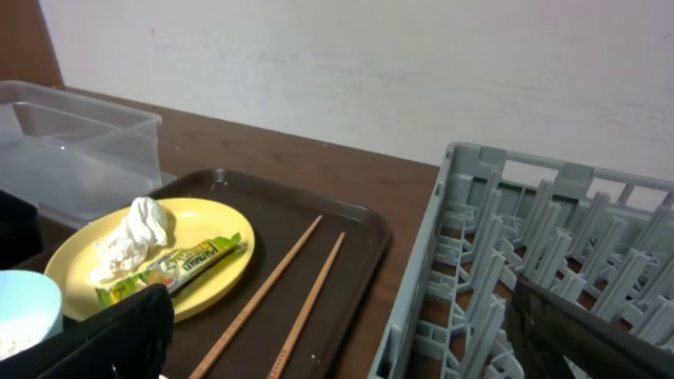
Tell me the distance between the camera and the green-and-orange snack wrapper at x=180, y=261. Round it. The depth is 33 cm.
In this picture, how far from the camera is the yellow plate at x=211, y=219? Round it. 41 cm.
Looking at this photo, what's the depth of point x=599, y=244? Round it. Depth: 33 cm.
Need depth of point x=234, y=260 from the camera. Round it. Close to 34 cm.
